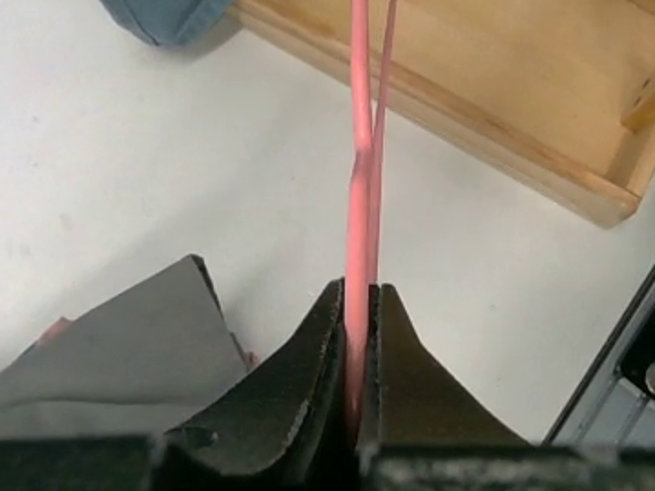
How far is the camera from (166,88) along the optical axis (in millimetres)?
613

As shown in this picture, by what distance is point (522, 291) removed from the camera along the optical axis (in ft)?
1.931

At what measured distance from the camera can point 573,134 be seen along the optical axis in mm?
617

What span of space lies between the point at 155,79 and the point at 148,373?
297 mm

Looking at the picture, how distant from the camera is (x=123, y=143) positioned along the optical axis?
0.599 meters

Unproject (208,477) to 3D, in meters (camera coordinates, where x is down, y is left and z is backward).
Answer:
(0.013, 0.007, -0.043)

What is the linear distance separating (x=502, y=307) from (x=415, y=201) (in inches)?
4.49

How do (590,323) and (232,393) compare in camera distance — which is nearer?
(232,393)

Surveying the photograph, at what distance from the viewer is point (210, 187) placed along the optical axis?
1.950 ft

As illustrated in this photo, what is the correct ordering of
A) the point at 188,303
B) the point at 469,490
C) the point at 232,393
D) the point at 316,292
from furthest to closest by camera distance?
the point at 316,292
the point at 188,303
the point at 232,393
the point at 469,490

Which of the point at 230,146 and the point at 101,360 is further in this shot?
the point at 230,146

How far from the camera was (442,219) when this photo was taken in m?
0.599

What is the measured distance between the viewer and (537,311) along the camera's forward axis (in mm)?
585

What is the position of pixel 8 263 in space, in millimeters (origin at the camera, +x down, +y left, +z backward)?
(13, 243, -571)

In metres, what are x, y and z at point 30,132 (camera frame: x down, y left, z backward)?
(-0.092, 0.239, -0.597)

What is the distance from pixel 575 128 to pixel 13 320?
1.592ft

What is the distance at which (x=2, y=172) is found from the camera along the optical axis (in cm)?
58.8

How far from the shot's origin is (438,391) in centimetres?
8.9

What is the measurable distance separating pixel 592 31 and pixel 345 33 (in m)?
0.243

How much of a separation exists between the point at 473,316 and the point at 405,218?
0.098 m

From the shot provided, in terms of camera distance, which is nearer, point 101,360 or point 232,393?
point 232,393

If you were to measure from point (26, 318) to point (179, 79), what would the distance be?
22.6 centimetres

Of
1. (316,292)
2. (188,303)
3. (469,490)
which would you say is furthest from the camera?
(316,292)
